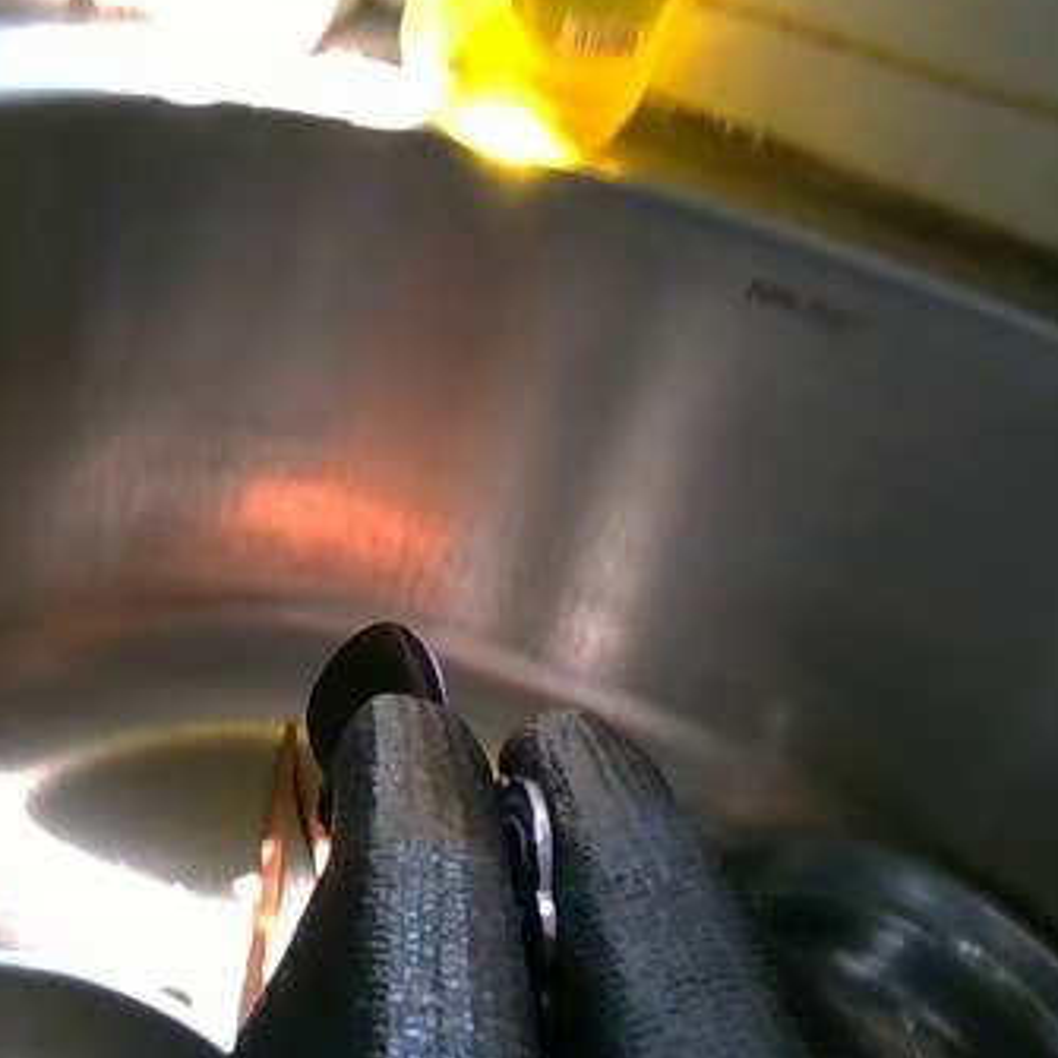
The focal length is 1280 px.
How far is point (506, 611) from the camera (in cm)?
43.0
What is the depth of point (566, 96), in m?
0.35
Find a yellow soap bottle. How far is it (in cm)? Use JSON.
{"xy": [538, 1], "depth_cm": 32.7}
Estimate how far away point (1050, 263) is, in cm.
37.2
